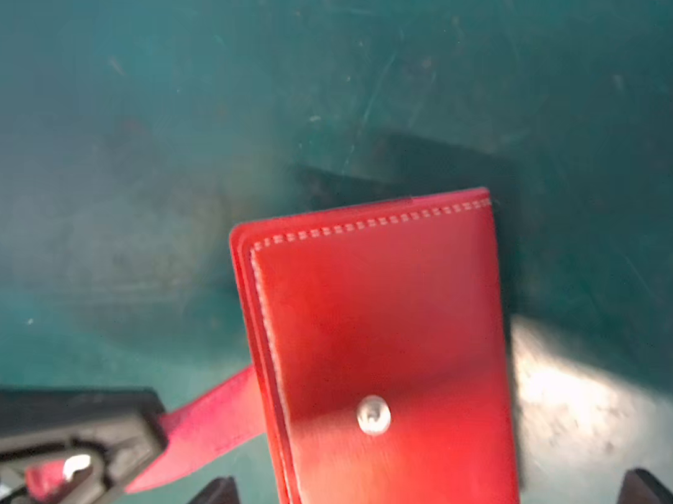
camera-to-pixel (260, 186) distance ... 17 centimetres
pixel (530, 208) camera distance ... 12 centimetres
pixel (488, 71) compared to pixel (196, 132), nearer ... pixel (488, 71)
range to pixel (18, 71) ... 22 centimetres
dist pixel (368, 315) to pixel (18, 71) ... 20 centimetres
measured depth of pixel (368, 315) ... 11 centimetres
pixel (266, 449) depth ... 19 centimetres
